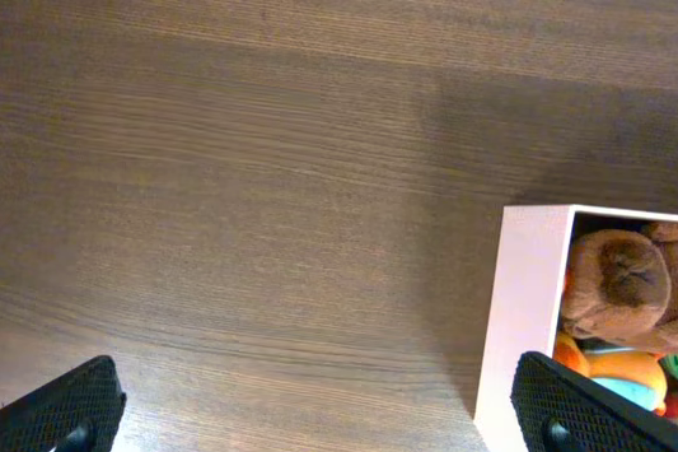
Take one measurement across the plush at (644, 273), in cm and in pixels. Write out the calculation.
Actual size ≈ 8.1 cm
Edges: (644, 227), (644, 350)
Size in pixels = 350 - 227 = 123 px
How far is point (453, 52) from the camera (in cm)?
34.3
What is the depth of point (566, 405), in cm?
7.7
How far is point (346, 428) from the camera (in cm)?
35.9
